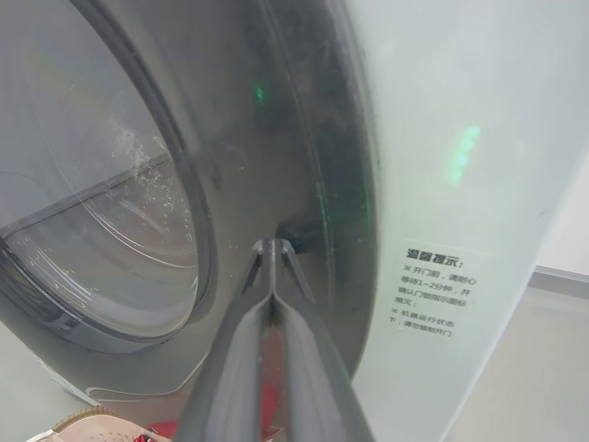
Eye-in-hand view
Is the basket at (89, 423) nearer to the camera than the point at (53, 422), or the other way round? The basket at (89, 423) is the nearer one.
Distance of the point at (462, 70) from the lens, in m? It's about 0.107 metres away.
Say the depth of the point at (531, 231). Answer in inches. Close to 4.8 inches.
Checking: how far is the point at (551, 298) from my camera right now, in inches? I'd estimate 30.3 inches.
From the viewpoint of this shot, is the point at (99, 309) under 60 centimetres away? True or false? true
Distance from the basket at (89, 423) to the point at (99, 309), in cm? roughly 20.7 centimetres
